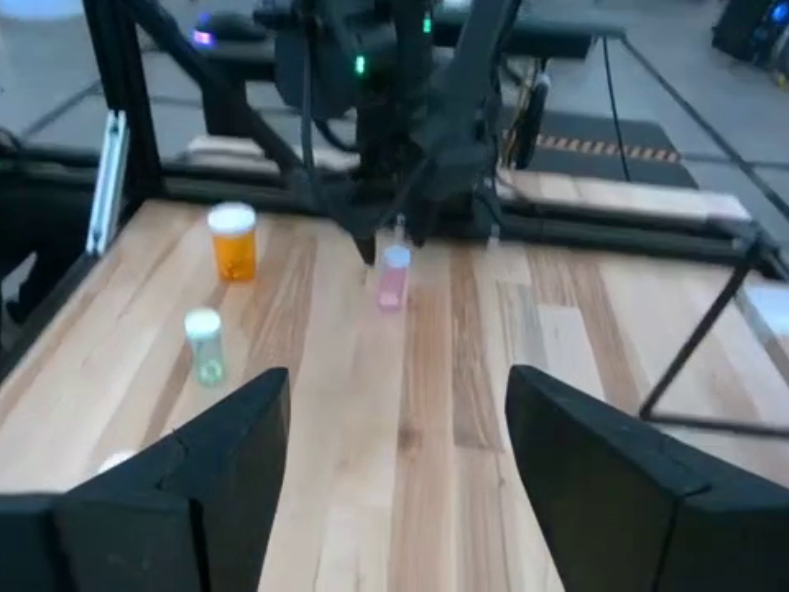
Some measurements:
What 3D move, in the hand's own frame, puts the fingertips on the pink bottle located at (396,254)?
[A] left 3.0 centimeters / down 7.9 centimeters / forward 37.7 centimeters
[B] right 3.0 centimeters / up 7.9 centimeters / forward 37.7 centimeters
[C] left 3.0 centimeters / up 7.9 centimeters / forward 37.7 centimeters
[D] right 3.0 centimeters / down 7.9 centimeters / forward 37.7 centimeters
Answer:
[D]
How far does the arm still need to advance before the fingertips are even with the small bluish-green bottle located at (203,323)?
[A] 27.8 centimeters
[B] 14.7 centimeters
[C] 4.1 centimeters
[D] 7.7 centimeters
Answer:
[A]
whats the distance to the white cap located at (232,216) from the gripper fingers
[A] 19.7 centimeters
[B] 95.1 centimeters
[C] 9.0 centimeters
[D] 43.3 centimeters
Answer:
[D]
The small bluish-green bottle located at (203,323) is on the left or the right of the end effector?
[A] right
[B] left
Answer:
[B]
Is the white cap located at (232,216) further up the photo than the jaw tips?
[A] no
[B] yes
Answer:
[B]
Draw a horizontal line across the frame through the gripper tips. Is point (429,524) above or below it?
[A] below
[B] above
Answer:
[A]
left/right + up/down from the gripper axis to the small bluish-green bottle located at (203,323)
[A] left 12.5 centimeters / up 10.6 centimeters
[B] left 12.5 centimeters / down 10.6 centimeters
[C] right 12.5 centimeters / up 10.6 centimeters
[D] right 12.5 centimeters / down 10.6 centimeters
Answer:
[B]
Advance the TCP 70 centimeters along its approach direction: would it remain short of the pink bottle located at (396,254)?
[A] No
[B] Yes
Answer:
[A]
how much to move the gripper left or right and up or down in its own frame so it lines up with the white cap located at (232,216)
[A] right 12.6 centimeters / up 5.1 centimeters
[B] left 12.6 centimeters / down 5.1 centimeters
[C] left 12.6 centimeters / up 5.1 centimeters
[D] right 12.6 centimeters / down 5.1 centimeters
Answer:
[B]
